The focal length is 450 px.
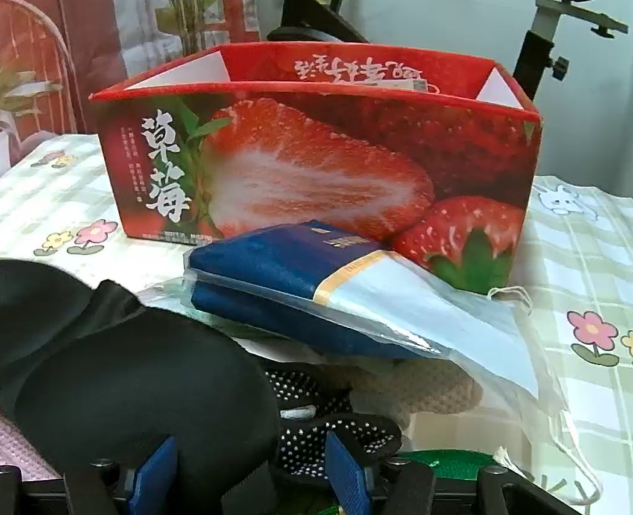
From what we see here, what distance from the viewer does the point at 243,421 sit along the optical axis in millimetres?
137

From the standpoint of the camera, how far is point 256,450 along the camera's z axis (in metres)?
0.130

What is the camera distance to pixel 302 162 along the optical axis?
282mm

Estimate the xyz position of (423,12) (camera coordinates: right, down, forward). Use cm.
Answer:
(32.2, -70.5, 113.3)

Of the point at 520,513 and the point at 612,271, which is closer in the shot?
the point at 520,513

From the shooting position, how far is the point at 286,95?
0.259 meters

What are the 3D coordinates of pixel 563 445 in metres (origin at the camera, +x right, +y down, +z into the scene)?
(0.132, 0.089, 0.194)

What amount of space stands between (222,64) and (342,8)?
96.9cm

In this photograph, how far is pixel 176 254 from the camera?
34.0cm

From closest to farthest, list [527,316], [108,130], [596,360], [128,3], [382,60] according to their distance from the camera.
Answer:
[596,360], [527,316], [108,130], [382,60], [128,3]

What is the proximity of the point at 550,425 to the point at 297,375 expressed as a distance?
14.1cm

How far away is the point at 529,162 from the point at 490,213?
42 mm

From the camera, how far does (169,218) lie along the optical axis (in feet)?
1.110

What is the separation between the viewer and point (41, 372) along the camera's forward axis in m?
0.168

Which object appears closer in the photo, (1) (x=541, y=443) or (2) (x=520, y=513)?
(2) (x=520, y=513)

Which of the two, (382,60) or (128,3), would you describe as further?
(128,3)

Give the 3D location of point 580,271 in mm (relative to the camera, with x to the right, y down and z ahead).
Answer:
(216, 2, 323)

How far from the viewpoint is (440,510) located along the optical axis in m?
0.080

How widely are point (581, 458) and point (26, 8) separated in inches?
32.99

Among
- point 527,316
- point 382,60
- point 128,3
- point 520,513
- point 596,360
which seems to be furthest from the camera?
point 128,3

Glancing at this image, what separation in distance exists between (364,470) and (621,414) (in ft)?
0.691

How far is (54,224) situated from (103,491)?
0.400 meters

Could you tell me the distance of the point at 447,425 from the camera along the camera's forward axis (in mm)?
208
